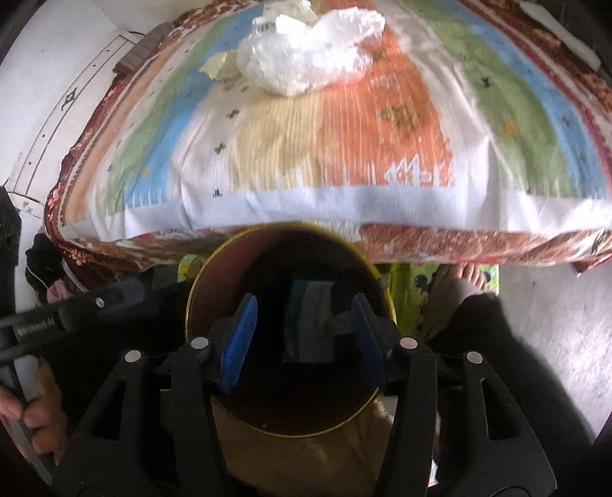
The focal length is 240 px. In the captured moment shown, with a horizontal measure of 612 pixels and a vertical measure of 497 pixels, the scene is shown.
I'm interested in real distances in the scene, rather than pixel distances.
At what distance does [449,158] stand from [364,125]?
8.7 cm

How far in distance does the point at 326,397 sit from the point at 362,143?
0.299m

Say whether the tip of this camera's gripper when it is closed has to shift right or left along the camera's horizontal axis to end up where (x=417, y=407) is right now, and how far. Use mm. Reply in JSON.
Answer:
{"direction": "right", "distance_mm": 29}

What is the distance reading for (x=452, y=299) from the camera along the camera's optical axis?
0.343 m

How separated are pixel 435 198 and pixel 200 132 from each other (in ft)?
0.958

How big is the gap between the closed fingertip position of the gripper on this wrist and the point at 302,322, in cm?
33.2

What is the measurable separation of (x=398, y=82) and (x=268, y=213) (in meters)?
0.217

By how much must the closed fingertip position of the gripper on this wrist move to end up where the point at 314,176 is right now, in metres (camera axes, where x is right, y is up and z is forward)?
(0.009, 0.097, 0.082)

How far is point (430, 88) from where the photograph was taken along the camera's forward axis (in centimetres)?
19.7

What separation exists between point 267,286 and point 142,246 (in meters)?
0.295

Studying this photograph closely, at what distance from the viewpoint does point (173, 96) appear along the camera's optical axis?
36.3 cm

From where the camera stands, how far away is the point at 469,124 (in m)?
0.173

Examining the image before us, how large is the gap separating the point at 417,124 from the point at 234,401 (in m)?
0.368

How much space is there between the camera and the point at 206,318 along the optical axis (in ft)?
0.939

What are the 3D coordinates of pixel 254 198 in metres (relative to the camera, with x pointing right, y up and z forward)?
(-0.050, 0.044, 0.234)

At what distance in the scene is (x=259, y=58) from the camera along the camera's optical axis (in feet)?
0.576

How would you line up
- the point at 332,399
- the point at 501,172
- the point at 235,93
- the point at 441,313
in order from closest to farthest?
the point at 501,172 < the point at 332,399 < the point at 235,93 < the point at 441,313

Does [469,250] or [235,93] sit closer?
[469,250]

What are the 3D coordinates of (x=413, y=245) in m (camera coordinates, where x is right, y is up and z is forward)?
(0.121, -0.004, 0.242)

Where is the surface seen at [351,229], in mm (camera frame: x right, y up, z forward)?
(50, 12, 242)

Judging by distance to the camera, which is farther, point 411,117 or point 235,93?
point 235,93

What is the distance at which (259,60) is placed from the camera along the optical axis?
17.7 cm

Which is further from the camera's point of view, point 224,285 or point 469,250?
point 224,285

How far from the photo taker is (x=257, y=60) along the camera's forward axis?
0.582ft

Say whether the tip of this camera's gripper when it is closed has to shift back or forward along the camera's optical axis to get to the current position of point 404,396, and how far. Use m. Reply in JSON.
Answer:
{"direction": "back", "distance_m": 0.078}

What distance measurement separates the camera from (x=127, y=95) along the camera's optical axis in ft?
1.772

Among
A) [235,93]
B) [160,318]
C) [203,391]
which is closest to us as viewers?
[203,391]
